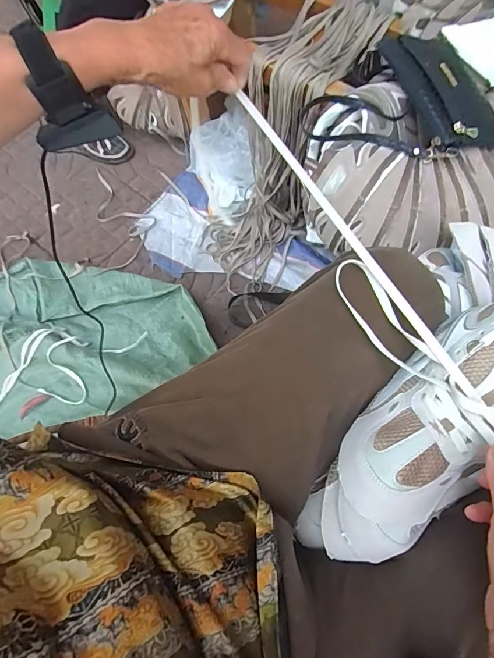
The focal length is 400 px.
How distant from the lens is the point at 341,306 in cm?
34.6

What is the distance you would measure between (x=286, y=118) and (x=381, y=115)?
20.0 centimetres

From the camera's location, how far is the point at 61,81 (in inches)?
12.81

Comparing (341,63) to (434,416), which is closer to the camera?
(434,416)

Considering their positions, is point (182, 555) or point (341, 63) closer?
point (182, 555)

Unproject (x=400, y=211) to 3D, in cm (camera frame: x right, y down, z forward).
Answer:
(21.6, -16.5, 52.8)

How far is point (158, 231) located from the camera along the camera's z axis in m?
0.946

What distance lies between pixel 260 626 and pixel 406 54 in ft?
2.315

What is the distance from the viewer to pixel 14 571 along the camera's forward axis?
0.712 ft

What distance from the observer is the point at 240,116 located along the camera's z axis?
0.844m

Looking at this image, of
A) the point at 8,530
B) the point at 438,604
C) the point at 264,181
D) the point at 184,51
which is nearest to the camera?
the point at 8,530

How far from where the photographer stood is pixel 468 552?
0.939 feet

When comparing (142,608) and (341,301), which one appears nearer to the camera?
(142,608)

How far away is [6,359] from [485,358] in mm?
863

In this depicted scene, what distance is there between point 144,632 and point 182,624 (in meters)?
0.041

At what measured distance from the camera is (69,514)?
0.234 m

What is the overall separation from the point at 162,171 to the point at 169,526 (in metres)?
0.915

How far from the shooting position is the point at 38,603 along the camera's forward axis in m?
0.210

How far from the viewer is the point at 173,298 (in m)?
0.860

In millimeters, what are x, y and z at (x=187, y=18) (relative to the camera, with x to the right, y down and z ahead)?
(-47, -263, 339)

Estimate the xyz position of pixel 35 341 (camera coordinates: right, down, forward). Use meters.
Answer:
(-0.404, 0.023, 0.830)

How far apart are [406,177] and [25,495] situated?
54.4cm

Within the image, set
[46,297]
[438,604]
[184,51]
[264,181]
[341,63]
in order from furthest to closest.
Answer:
[46,297]
[264,181]
[341,63]
[184,51]
[438,604]
